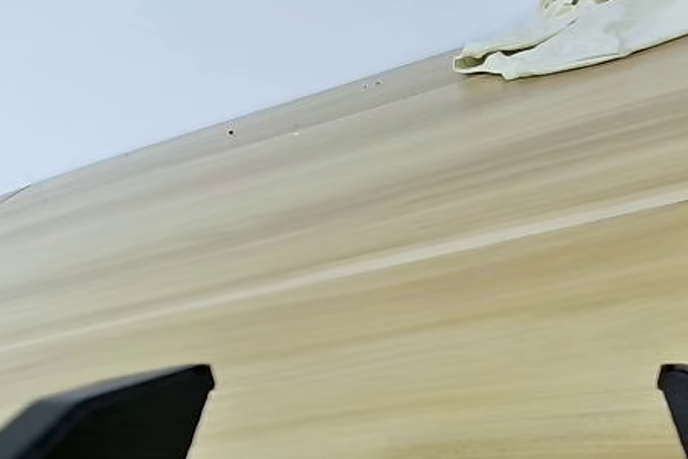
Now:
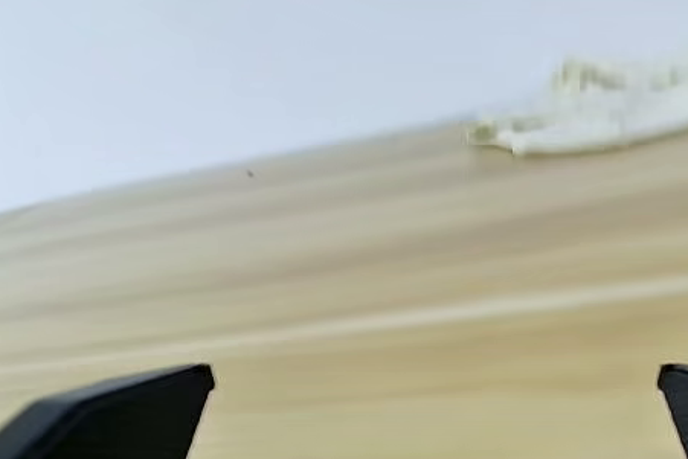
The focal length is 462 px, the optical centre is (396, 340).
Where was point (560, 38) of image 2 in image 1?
out of view
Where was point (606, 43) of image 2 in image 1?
out of view
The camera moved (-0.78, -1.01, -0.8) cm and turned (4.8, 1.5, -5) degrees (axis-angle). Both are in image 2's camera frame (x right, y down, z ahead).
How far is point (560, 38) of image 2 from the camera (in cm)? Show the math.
Match in image 1: out of view, so can't triangulate
Depth by eye ≈ 47.9 cm
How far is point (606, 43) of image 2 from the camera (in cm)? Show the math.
Match in image 1: out of view, so can't triangulate
Depth by eye ≈ 47.4 cm
